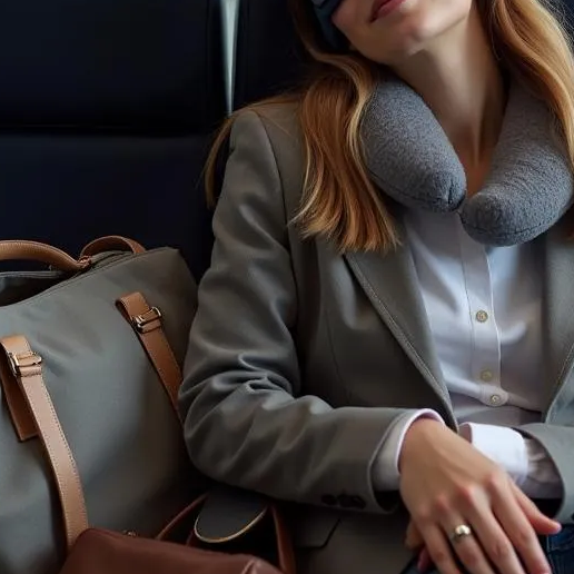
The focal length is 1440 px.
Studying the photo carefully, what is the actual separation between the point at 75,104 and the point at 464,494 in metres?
0.74

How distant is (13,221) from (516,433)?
0.68 meters

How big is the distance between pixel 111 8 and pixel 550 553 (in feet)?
2.73

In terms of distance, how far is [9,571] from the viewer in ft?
4.70

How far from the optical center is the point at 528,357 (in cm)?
152

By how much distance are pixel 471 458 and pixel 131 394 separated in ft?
1.27

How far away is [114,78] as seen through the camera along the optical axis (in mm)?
1748

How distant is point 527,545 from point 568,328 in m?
0.27

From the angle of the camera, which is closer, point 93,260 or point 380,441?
point 380,441

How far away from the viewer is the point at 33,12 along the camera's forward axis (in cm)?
175

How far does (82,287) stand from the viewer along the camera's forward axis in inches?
61.7

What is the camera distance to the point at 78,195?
1749 millimetres

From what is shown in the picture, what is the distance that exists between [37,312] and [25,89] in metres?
0.36

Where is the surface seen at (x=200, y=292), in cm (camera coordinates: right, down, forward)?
(-9, 1, 155)

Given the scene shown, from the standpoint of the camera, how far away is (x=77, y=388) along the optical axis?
149 cm

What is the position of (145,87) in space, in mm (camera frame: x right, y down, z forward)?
(-171, -242, 1746)

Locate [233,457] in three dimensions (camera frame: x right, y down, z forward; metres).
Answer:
(-0.05, 0.17, 1.45)

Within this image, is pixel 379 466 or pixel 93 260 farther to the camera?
pixel 93 260

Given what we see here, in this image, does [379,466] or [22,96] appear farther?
[22,96]

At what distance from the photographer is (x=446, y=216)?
1558 millimetres

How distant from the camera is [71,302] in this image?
154 centimetres
